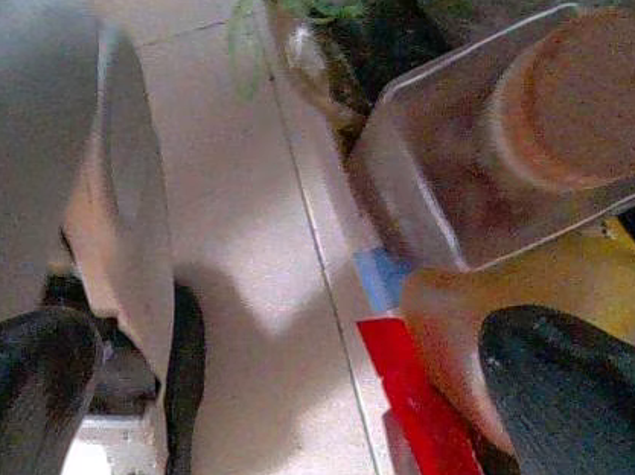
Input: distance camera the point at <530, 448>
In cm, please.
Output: about 9.2cm
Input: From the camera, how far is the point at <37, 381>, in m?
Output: about 0.074m
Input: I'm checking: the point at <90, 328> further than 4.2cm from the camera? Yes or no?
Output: yes
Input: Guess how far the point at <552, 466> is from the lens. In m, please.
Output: about 0.086m
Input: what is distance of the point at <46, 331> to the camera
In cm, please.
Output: about 8.0cm
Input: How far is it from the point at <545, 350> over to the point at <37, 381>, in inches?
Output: about 2.6in
